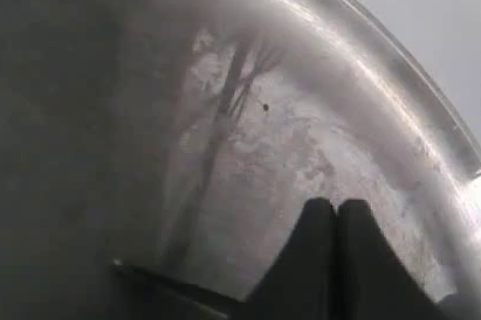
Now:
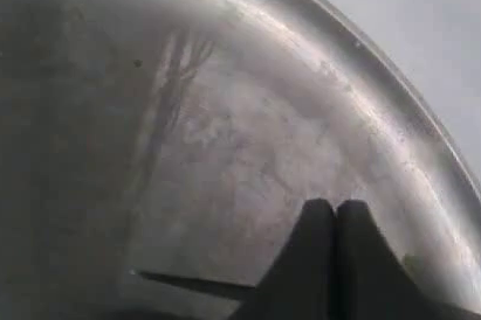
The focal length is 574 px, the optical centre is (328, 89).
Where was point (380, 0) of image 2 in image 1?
[471, 69]
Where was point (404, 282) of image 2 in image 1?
on the gripper
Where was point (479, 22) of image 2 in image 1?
out of view
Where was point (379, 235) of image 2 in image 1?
on the gripper
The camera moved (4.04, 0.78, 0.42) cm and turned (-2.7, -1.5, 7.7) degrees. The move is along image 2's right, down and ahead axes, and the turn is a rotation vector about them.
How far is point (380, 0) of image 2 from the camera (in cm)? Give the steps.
In image 1: (471, 69)
Lens distortion: small
Without the rotation = (471, 69) rotated by (2.7, 1.5, -7.7) degrees = (482, 21)
Disparity in x = 482 − 380 = 102 px
Pixels from centre = 482 − 328 = 154 px
Depth = (focal length × move right − pixels from centre × move ahead) ÷ disparity = (574 × 4.04 − 154 × 0.42) ÷ 102 = (2318.96 − 64.68) ÷ 102 = 2254.28 ÷ 102 = 22.1 cm
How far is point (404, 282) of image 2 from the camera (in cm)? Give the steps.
In image 1: it moves with the camera, so can't triangulate
Depth ≈ 8.5 cm
